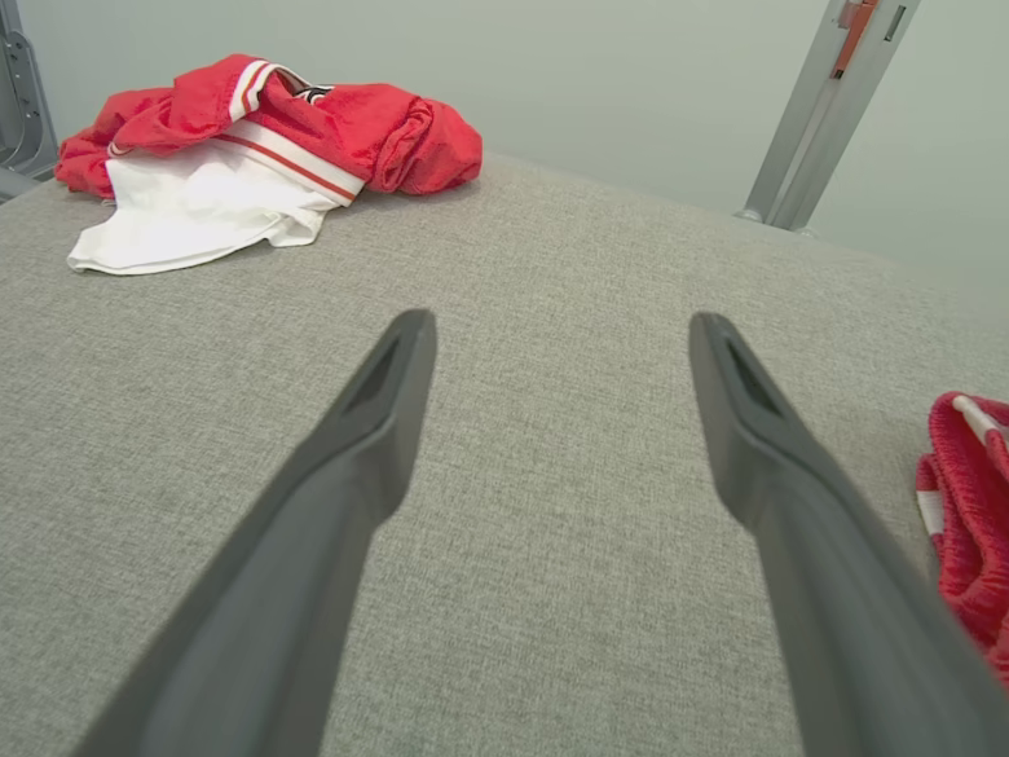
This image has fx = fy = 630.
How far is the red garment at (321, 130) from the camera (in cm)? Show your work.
Real size ≈ 21.9 cm
Opposite edges: (93, 123), (479, 136)
Size in pixels = sqrt((479 - 93)^2 + (136 - 123)^2) = 386 px
Depth = focal length * real size / size in pixels = 630 * 21.9 / 386 = 35.7 cm
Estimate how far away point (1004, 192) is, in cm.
69.8
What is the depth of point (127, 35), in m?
0.80
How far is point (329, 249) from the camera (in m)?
0.33
